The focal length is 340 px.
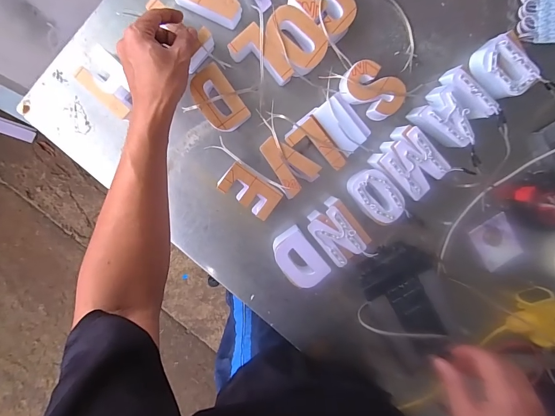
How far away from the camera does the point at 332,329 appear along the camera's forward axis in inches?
22.22

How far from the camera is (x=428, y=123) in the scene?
486 millimetres

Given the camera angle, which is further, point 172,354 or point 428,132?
point 172,354

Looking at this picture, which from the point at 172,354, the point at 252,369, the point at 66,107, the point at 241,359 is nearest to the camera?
the point at 66,107

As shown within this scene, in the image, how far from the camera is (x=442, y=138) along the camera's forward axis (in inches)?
19.47

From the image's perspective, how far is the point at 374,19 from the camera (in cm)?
49.8

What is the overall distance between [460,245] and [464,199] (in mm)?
75

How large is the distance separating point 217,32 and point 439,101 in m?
0.330

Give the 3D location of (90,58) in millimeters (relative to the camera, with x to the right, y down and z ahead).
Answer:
(-251, -200, 458)

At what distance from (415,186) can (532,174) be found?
203 mm

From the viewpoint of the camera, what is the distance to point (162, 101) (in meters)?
0.371

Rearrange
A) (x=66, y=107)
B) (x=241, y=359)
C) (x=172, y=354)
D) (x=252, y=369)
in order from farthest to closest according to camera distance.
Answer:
(x=172, y=354) > (x=241, y=359) > (x=252, y=369) > (x=66, y=107)

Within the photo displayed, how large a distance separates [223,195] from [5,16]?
0.944 meters

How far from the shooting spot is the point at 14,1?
94.2cm

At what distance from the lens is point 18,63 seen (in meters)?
1.021

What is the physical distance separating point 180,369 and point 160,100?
4.216ft

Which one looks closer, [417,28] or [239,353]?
[417,28]

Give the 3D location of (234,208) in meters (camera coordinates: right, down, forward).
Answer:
(-0.069, 0.002, 0.538)

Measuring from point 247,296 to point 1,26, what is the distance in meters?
1.055

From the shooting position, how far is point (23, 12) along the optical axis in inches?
38.11

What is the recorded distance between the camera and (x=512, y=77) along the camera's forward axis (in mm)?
485

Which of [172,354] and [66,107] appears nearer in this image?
[66,107]

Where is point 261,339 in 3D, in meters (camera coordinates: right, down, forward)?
(-0.029, 0.237, 0.616)
